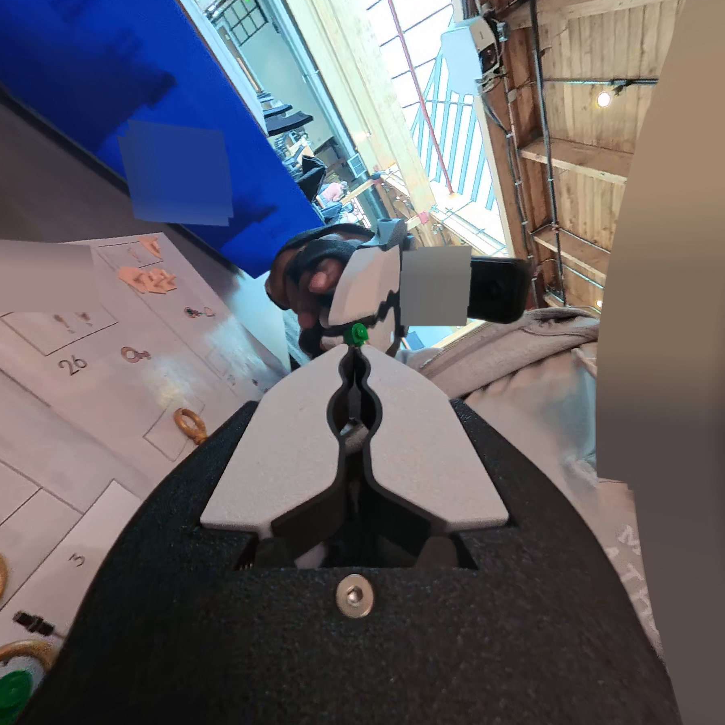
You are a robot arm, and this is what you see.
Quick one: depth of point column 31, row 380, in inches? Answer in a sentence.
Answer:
Point column 31, row 380 lies at roughly 4.5 in from the camera.
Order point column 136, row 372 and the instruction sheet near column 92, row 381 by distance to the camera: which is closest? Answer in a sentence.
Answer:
Of point column 136, row 372 and the instruction sheet near column 92, row 381, the shallower in depth is the instruction sheet near column 92, row 381.
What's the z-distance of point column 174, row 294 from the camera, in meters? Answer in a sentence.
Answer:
From where the picture was taken, point column 174, row 294 is about 0.234 m away.
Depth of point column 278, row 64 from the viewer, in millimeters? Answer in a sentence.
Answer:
From the viewpoint of this photo, point column 278, row 64 is 4739 mm away.
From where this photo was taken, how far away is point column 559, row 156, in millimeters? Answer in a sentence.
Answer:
The camera is separated from point column 559, row 156 by 3657 mm.
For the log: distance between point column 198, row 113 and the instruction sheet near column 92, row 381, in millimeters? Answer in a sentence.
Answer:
Measured in 3D, the distance from point column 198, row 113 to the instruction sheet near column 92, row 381 is 199 mm.
